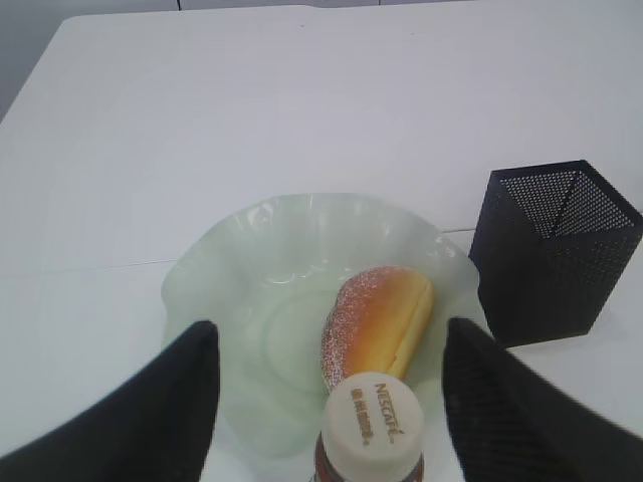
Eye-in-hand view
Prompt: Does the hand's line of travel pass the bottle cap at a distance of 0.02 meters or less?
Response: No

